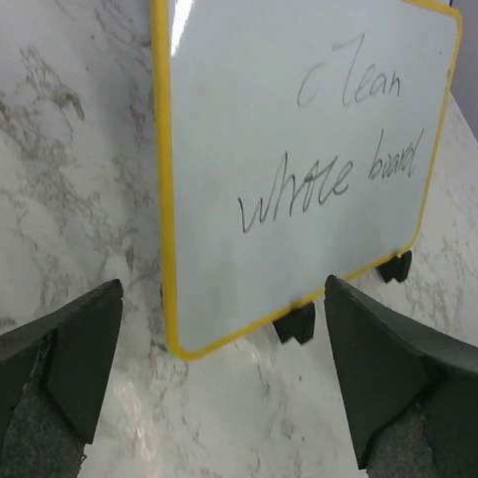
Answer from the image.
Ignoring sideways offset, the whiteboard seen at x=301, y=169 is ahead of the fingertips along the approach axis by 108 millimetres.
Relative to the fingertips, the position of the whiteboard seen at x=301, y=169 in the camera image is higher.
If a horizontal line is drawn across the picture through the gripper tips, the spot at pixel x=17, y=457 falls below it.
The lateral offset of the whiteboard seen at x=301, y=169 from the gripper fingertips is 48 millimetres to the right.
